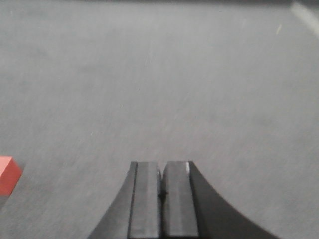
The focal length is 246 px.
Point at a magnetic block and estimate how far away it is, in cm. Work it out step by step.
Location: (7, 174)
Opposite edges: (11, 156), (11, 193)
Apparent size = 193 - 156 = 37 px
Actual size ~ 4.7 cm
Depth = focal length * actual size / apparent size = 246 * 4.7 / 37 = 31.2 cm
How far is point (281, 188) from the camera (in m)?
0.327
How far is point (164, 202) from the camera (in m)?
0.090
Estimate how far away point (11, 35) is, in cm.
64.7
